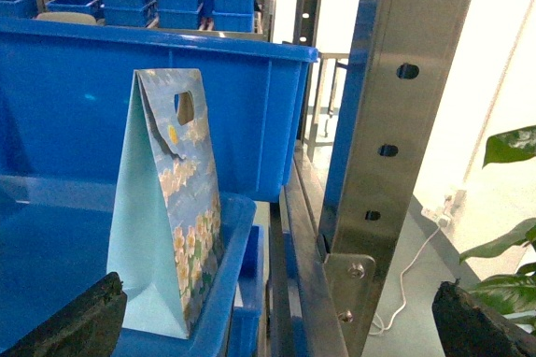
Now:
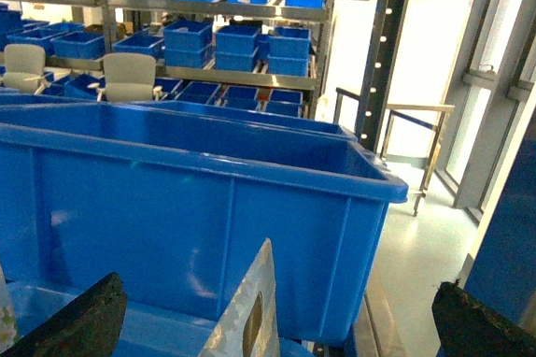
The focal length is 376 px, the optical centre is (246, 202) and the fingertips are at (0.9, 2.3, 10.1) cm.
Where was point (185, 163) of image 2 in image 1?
[127, 38]
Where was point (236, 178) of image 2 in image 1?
[174, 49]
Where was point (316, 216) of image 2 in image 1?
[244, 81]
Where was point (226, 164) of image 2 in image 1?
[164, 36]
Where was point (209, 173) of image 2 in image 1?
[150, 46]
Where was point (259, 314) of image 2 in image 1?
[192, 111]
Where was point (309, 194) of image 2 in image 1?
[237, 63]
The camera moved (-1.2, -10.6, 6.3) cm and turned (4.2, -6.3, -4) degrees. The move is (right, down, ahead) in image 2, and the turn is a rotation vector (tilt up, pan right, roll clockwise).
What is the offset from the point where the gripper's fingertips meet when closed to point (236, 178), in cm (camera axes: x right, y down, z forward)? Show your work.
In image 1: (174, 49)
Lens distortion: small
Without the rotation = (174, 49) rotated by (-4.2, 6.3, 4) degrees = (227, 79)
Shift in y = 79 - 178 = -99 px
Pixels from centre = 79 - 202 = -123 px
Depth = (focal length * move down - pixels from centre * move ahead) / shift = (376 * (-10.6) - (-123) * 6.3) / (-99) = (-3985.6 - (-774.9)) / (-99) = -3210.7 / (-99) = 32.4 cm
Right of the camera = (x - centre x) * depth / focal length = (236 - 246) * 32.4 / 376 = -0.9 cm
Down from the camera = (y - centre y) * depth / focal length = (178 - 202) * 32.4 / 376 = -2.1 cm
Offset = (right, down, depth) - fingertips = (-0.9, -2.1, 32.4) - (0.9, 2.3, 10.1) = (-1.8, -4.4, 22.3) cm
If I closed now, would that point be between the fingertips? no
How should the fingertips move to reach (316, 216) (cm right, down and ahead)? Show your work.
In image 1: (244, 81)
Lens distortion: small
Without the rotation = (244, 81) rotated by (-4.2, 6.3, 4) degrees = (292, 112)
Shift in y = 112 - 216 = -104 px
Pixels from centre = 112 - 202 = -90 px
Depth = (focal length * move down - pixels from centre * move ahead) / shift = (376 * (-10.6) - (-90) * 6.3) / (-104) = (-3985.6 - (-567)) / (-104) = -3418.6 / (-104) = 32.9 cm
Right of the camera = (x - centre x) * depth / focal length = (316 - 246) * 32.9 / 376 = 6.1 cm
Down from the camera = (y - centre y) * depth / focal length = (216 - 202) * 32.9 / 376 = 1.2 cm
Offset = (right, down, depth) - fingertips = (6.1, 1.2, 32.9) - (0.9, 2.3, 10.1) = (5.2, -1.1, 22.8) cm
If I closed now, would that point be between the fingertips? no
